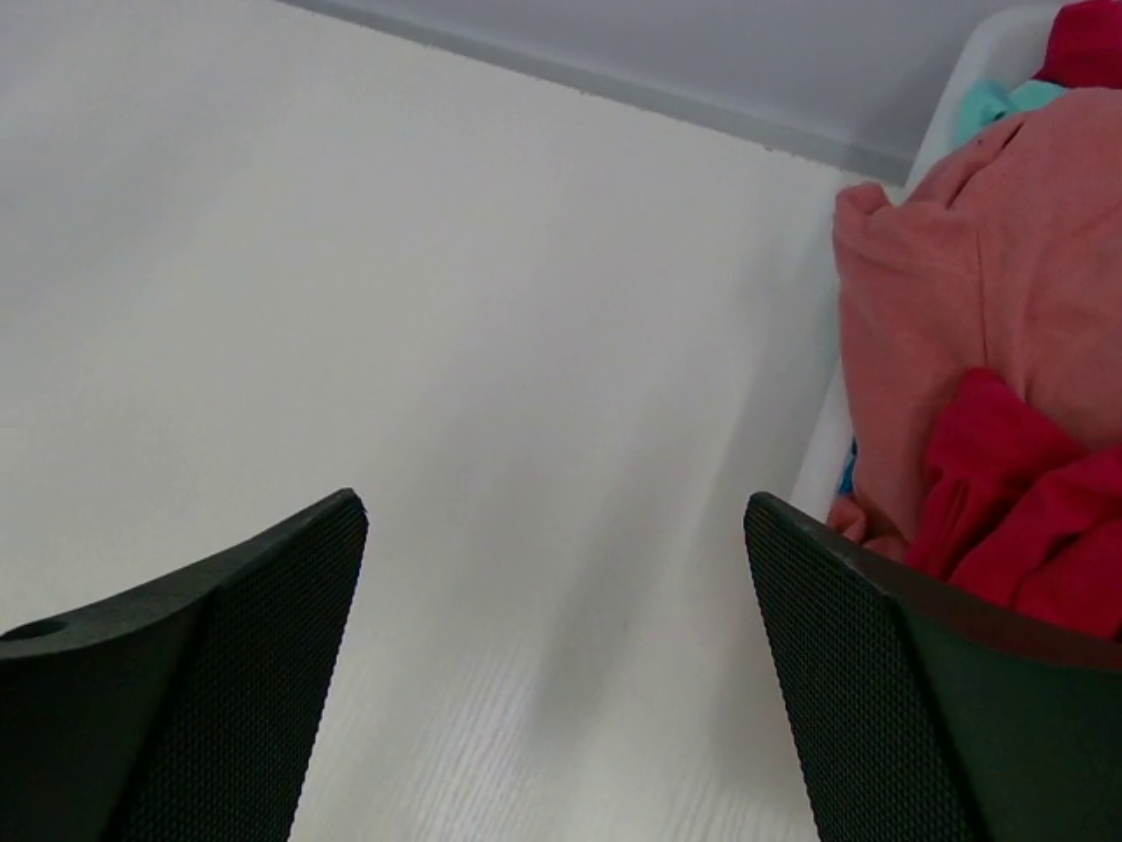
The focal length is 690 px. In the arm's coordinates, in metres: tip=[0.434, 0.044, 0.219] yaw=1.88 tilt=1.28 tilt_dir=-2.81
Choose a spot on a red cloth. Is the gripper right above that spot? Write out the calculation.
Red cloth: pixel (1022, 507)
Where the gripper would land: (581, 622)
Gap right in the image ~ 0.125 m
Gap up in the image ~ 0.009 m
Image right, in the arm's axes = (cos(yaw), sin(yaw)) = (cos(1.88), sin(1.88)) = (-0.304, 0.953)
Image up, in the arm's axes = (-sin(yaw), cos(yaw)) = (-0.953, -0.304)
Move = gap right * image right + gap up * image up = 0.125 * (-0.304, 0.953) + 0.009 * (-0.953, -0.304) = (-0.047, 0.116) m
New position = tip + move = (0.434, 0.044) + (-0.047, 0.116) = (0.387, 0.160) m
Distance to move = sqrt((-0.047)**2 + 0.116**2) = 0.125 m
Lined up (within 0.02 m)? 0.125 >= 0.02, so no
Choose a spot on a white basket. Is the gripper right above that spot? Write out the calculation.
White basket: pixel (1003, 51)
Where the gripper would land: (581, 622)
Gap right in the image ~ 0.204 m
Gap up in the image ~ 0.247 m
Image right, in the arm's axes = (cos(yaw), sin(yaw)) = (cos(1.88), sin(1.88)) = (-0.304, 0.953)
Image up, in the arm's axes = (-sin(yaw), cos(yaw)) = (-0.953, -0.304)
Move = gap right * image right + gap up * image up = 0.204 * (-0.304, 0.953) + 0.247 * (-0.953, -0.304) = (-0.297, 0.119) m
New position = tip + move = (0.434, 0.044) + (-0.297, 0.119) = (0.137, 0.163) m
Distance to move = sqrt((-0.297)**2 + 0.119**2) = 0.320 m
Lined up (within 0.02 m)? 0.320 >= 0.02, so no
